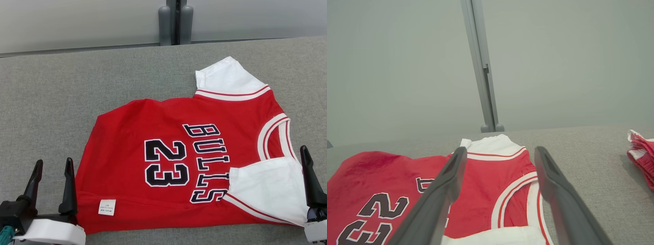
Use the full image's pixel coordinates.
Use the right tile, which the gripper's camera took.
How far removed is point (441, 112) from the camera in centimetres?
82.3

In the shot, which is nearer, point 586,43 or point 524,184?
point 524,184

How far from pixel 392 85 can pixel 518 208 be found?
2.682 feet

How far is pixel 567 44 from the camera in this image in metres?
0.617

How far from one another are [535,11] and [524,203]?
0.625 metres

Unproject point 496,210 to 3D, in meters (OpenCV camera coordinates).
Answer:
(0.007, 0.120, 0.220)

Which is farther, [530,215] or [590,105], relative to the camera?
[590,105]

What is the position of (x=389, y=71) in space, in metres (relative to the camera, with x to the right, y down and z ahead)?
(-0.451, -0.227, 0.778)

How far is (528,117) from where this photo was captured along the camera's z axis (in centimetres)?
76.1

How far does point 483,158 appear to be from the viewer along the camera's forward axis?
32.0 cm

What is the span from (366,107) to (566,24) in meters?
0.979

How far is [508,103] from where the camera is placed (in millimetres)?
750

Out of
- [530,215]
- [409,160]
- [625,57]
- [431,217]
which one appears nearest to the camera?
[431,217]

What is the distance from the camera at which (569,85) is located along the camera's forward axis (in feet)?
2.212

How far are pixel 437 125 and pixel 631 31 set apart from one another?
869mm

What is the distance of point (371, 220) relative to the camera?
0.239m

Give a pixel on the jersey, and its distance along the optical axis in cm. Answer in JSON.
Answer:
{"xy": [382, 170], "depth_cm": 32.2}

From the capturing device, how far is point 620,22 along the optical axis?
1.837ft
